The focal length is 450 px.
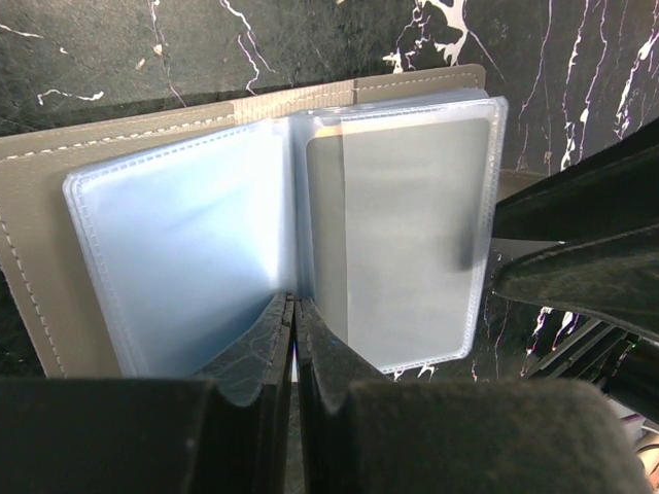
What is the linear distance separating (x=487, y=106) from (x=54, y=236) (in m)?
0.119

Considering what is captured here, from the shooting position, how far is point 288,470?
7.40 inches

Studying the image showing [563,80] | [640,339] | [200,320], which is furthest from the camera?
[640,339]

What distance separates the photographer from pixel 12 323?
0.100 meters

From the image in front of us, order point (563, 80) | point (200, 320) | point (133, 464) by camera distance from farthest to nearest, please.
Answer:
point (563, 80) > point (200, 320) > point (133, 464)

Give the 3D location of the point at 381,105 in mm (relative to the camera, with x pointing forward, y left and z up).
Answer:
(129, -15, 41)

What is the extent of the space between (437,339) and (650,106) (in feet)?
0.744

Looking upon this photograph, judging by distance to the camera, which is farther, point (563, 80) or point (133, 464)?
point (563, 80)

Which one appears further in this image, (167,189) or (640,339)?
(640,339)

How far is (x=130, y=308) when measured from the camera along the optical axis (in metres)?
0.107

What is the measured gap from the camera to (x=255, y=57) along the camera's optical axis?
115 millimetres

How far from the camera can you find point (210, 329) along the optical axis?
0.122 meters

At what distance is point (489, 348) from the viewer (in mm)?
266

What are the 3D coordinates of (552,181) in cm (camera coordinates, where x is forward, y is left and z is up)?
(14.0, -6.8, 2.0)

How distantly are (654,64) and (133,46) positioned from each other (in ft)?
0.939

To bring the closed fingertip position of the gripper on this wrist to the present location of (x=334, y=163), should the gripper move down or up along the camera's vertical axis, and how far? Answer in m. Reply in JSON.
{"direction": "up", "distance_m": 0.042}

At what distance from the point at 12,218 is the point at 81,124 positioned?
0.084 ft

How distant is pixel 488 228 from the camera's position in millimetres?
148

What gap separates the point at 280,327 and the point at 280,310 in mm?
14

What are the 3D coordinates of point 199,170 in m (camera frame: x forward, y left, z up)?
(0.109, 0.033, 0.019)

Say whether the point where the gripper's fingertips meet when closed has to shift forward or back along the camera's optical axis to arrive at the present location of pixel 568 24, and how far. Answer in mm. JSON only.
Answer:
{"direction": "forward", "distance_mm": 47}

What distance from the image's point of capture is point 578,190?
0.139 metres

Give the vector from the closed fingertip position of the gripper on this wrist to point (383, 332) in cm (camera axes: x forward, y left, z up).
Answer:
(0.4, -3.1, -1.0)

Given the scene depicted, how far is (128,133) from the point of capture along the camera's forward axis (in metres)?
0.101

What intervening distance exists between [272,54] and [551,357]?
1.020ft

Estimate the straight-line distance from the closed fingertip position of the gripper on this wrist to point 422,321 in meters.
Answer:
0.045

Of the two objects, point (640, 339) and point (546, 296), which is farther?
point (640, 339)
